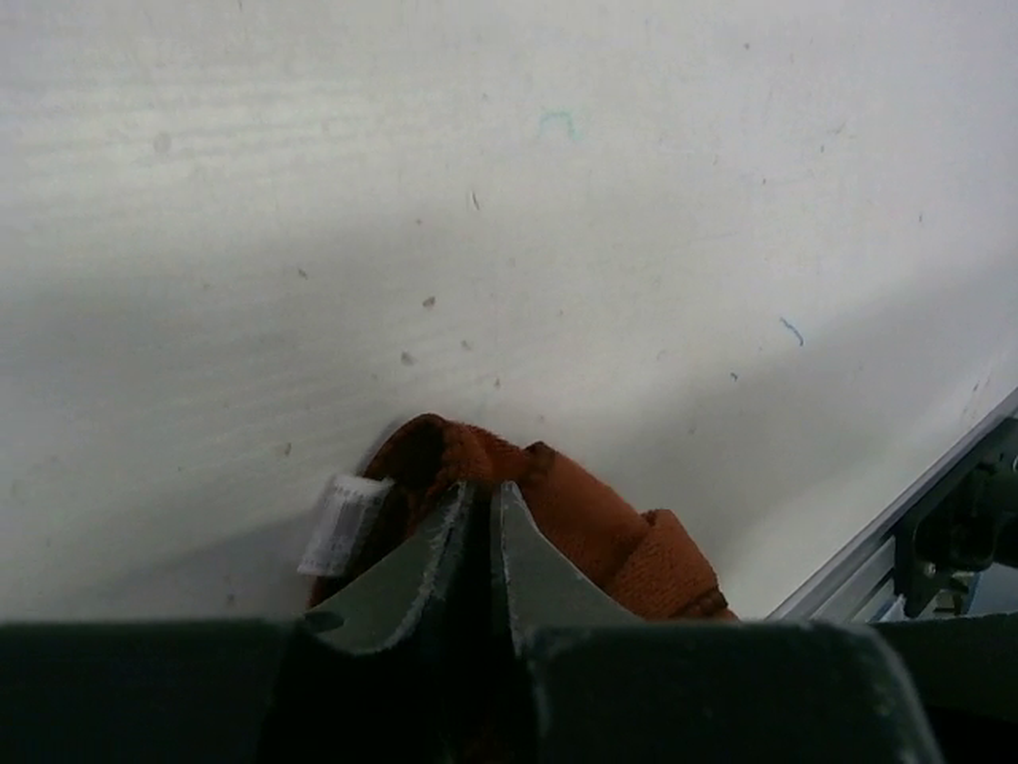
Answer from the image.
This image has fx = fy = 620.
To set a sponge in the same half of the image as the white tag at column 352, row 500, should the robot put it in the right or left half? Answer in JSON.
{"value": "left"}
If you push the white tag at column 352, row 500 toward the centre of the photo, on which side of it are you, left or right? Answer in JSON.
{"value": "left"}
